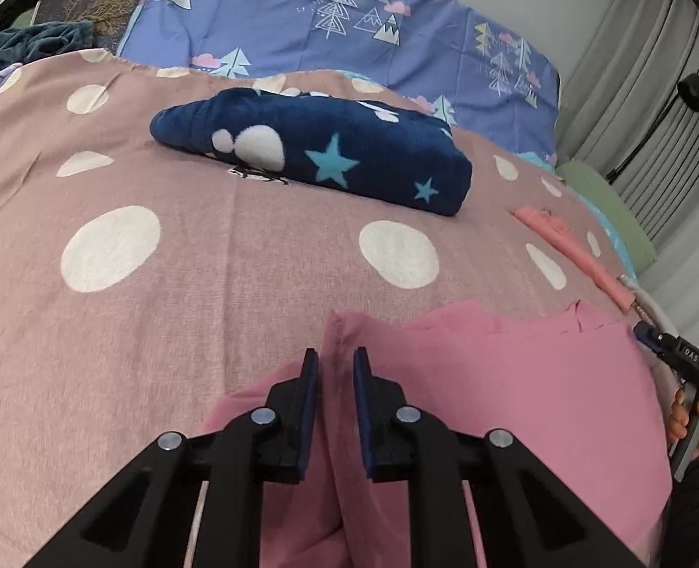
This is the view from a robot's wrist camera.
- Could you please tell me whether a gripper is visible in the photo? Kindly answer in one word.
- Yes
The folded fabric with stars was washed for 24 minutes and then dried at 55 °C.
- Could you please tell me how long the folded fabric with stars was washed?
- The folded fabric with stars was washed for 24 minutes.
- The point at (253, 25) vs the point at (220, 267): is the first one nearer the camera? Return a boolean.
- false
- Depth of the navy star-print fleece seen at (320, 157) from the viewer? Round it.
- 28 centimetres
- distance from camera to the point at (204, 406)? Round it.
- 11 centimetres
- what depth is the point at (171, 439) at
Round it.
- 6 centimetres
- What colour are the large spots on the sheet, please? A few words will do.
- Creamy white
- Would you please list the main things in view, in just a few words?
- Folded fabrics, spotted sheet, tree-print fabric, curtain, grippers
